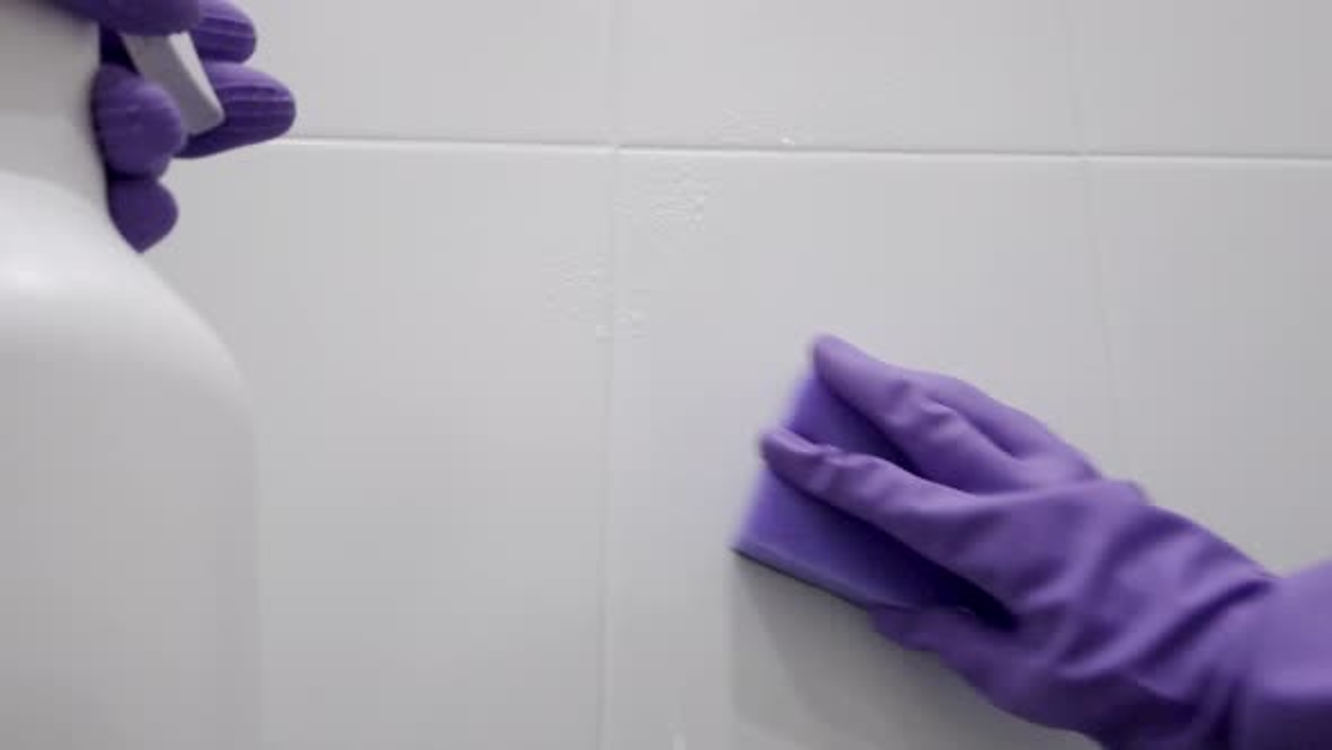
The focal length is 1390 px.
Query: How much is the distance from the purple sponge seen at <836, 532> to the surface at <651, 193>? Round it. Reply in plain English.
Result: Straight line: 14 cm.
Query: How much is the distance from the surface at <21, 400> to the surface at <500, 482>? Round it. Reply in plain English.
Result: Straight line: 19 cm.
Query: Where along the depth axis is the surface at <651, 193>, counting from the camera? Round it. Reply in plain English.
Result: I'd say 49 cm.
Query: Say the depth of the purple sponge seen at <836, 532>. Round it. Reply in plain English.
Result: Roughly 43 cm.
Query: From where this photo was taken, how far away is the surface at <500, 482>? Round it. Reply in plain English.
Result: I'd estimate 45 cm.
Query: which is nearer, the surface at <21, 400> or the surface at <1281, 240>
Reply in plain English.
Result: Should be the surface at <21, 400>.
